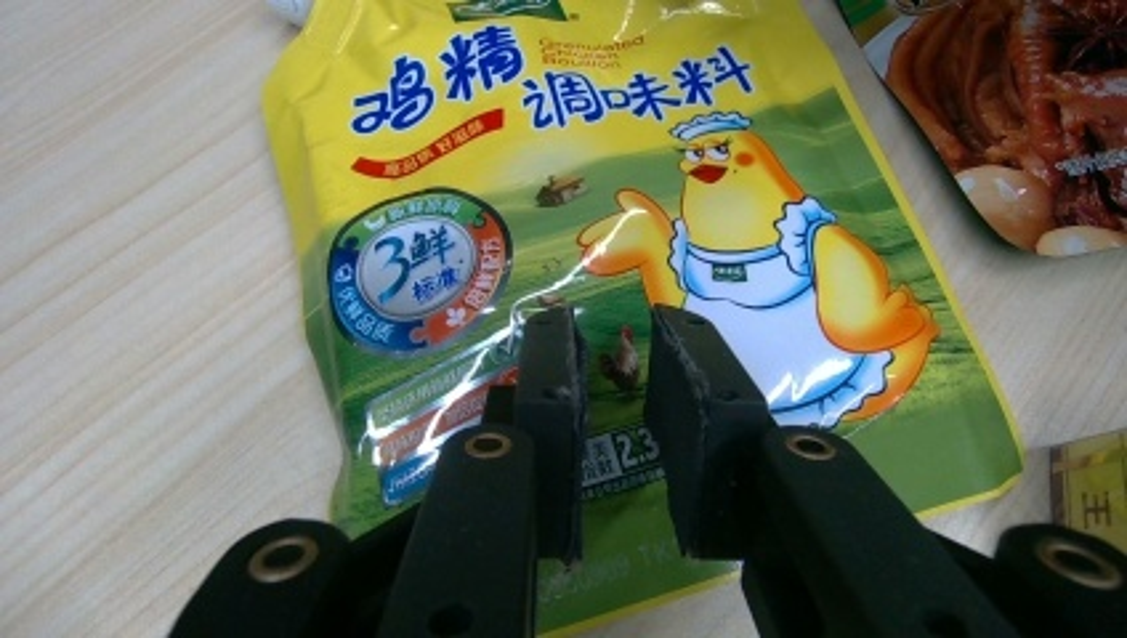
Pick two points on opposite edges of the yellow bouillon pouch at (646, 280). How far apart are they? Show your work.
Real size ≈ 14.1 cm
Edges: (308, 337), (919, 235)
Apparent size = sqrt((919 - 308)^2 + (337 - 235)^2) = 619 px
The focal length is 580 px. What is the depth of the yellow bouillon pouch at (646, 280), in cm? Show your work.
Distance = focal length * real size / apparent size = 580 * 14.1 / 619 = 13.2 cm
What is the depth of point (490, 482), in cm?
6.2
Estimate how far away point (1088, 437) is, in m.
0.115
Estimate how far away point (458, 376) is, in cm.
11.4
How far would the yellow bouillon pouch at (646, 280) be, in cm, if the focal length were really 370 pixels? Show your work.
Distance = focal length * real size / apparent size = 370 * 14.1 / 619 = 8.4 cm
